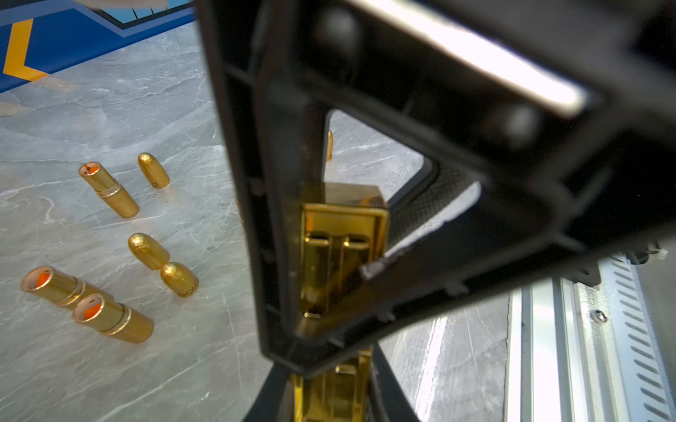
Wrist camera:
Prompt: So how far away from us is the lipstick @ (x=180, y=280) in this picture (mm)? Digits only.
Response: 192

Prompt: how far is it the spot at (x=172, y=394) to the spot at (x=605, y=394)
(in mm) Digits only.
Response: 345

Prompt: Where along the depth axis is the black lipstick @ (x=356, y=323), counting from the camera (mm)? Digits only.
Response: Not in the image.

